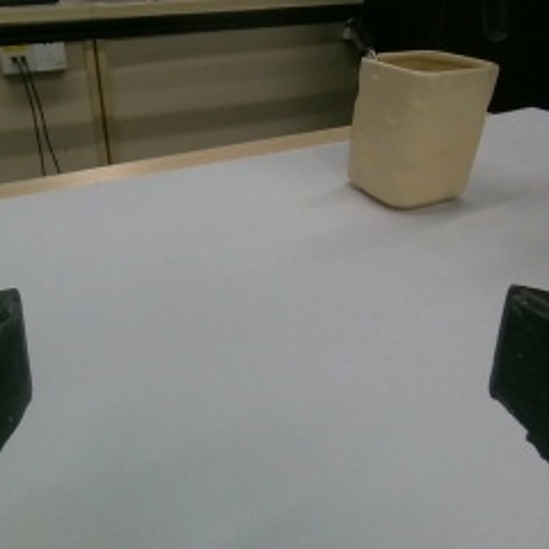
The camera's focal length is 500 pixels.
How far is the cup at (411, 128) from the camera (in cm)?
38.4
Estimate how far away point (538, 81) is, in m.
1.06
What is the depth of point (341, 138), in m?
0.64
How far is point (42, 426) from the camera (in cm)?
22.8
